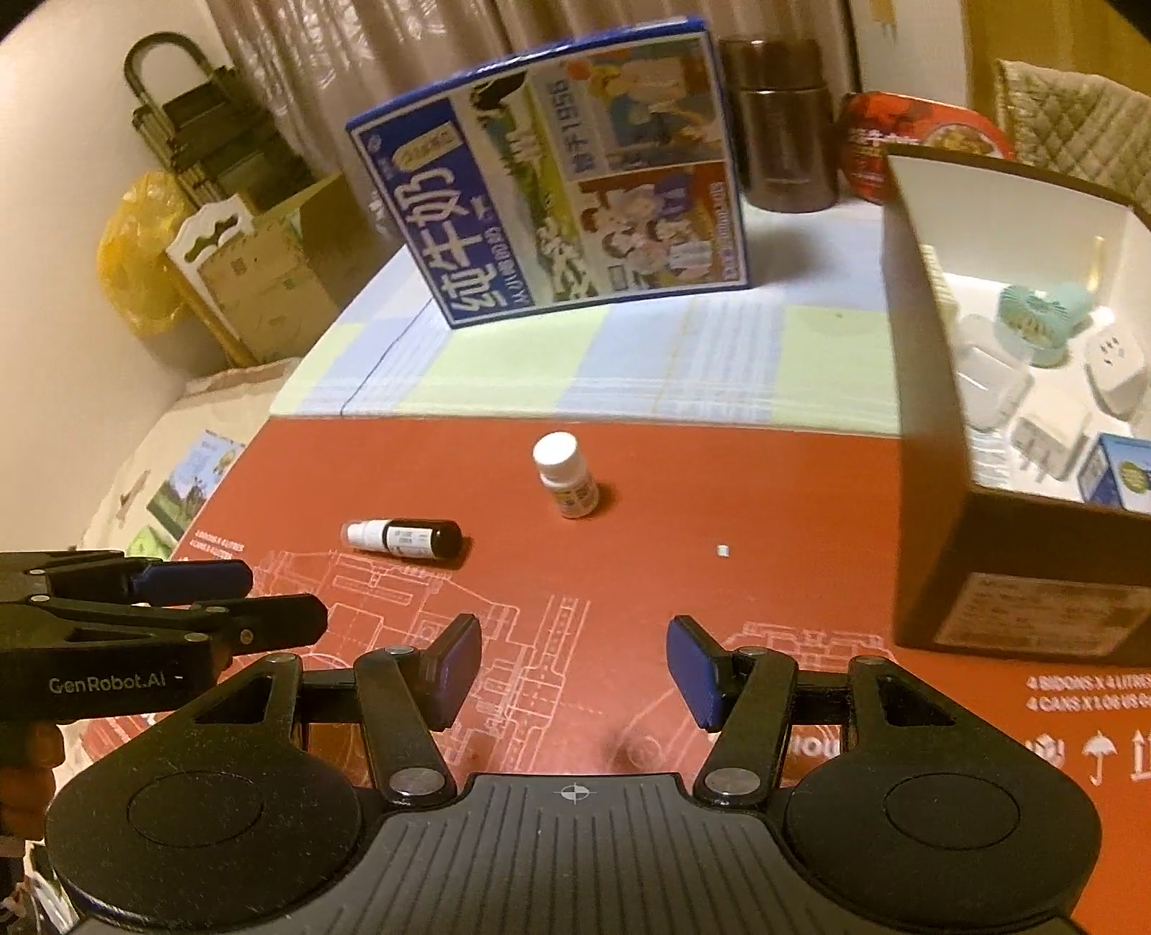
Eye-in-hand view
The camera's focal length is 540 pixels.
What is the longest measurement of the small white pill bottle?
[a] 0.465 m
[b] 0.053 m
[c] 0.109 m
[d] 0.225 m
b

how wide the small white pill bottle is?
0.027 m

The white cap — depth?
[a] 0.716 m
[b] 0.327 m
b

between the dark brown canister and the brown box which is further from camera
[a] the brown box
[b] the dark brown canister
b

